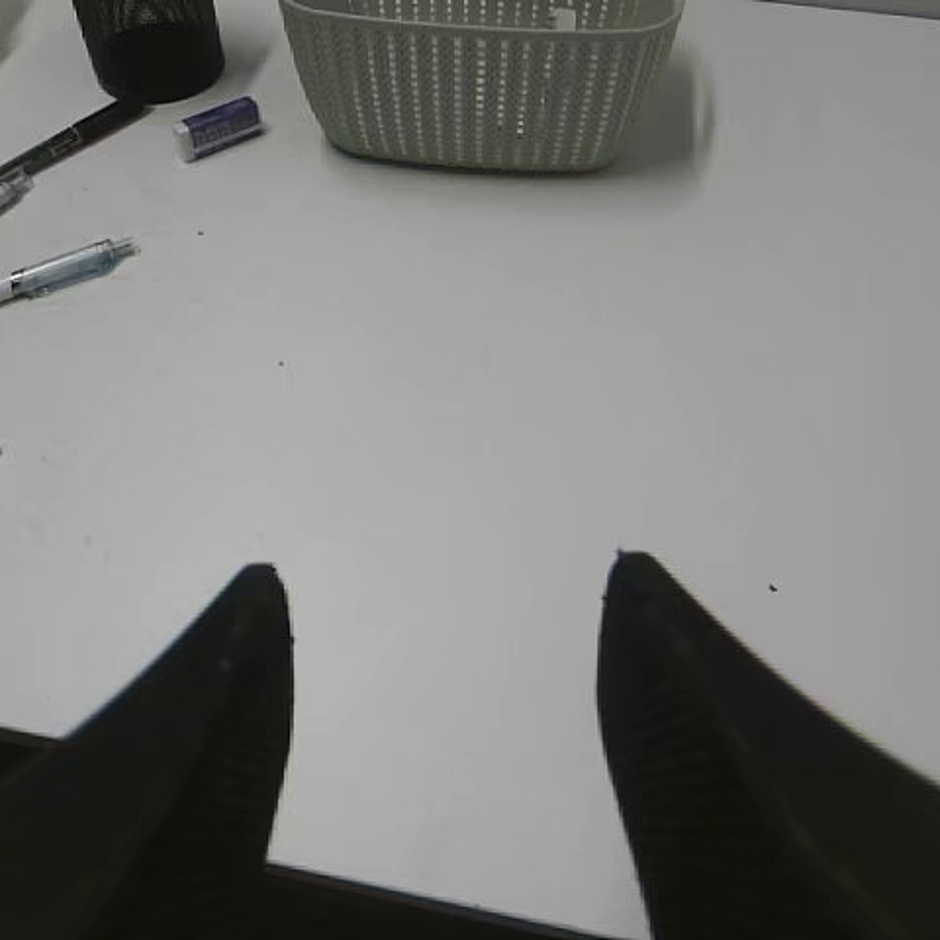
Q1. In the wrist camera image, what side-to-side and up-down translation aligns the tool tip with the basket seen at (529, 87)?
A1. right: 0.048 metres, then up: 0.031 metres

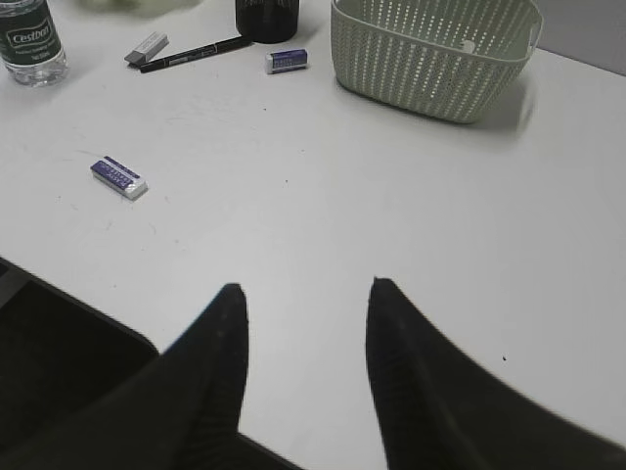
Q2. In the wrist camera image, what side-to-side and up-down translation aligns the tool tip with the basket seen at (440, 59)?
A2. right: 0.132 metres, then up: 0.019 metres

